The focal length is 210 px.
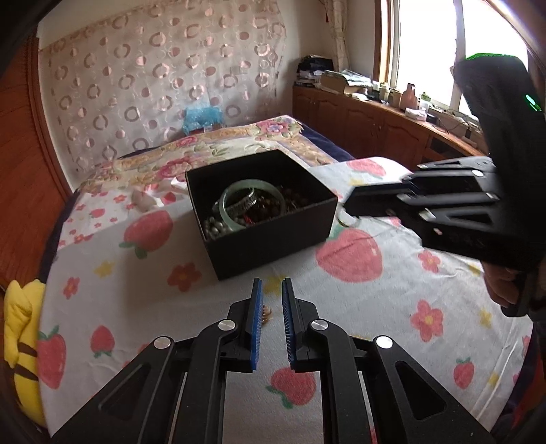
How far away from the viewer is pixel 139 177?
2.900ft

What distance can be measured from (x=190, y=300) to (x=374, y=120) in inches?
61.17

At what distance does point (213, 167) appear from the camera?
238 millimetres

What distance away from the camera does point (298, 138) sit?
1.14 m

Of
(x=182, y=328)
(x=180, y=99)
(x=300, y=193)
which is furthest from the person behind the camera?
(x=180, y=99)

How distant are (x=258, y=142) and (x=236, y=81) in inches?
40.89

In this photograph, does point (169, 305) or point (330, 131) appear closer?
point (169, 305)

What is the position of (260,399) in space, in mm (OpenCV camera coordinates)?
(-9, 121, 117)

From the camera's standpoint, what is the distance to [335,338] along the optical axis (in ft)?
0.22

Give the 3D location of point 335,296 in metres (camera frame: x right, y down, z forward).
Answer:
(0.057, 0.058, 0.178)

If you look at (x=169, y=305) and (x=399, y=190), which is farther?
(x=169, y=305)

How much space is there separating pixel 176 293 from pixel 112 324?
0.265ft

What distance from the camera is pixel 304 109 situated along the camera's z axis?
6.071 feet

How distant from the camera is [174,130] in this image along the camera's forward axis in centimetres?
163.7

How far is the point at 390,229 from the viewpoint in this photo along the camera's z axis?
9.36 inches

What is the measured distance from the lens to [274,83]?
1710mm

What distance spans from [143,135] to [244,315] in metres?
2.04

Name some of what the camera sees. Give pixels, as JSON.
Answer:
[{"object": "silver metal-link watch band", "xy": [242, 203]}]
